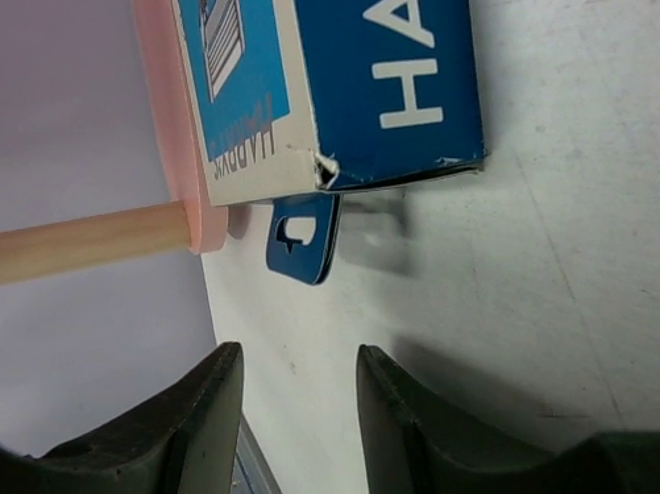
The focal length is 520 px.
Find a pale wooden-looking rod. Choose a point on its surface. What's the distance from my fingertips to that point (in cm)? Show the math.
Where the fingertips would meet: pixel (290, 348), depth ≈ 14.9 cm
Pale wooden-looking rod: pixel (34, 252), depth ≈ 29.8 cm
Ahead = object depth − fingertip depth = 29.8 − 14.9 = 14.9 cm
Right of the fingertips ≈ -15.1 cm
Down from the fingertips ≈ -3.6 cm
Straight-line distance = √(ahead² + right² + down²) = √(14.9² + (-15.1)² + (-3.6)²) = 21.5 cm
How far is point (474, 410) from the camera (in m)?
0.116
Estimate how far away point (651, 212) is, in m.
0.067
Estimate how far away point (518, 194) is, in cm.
9.0
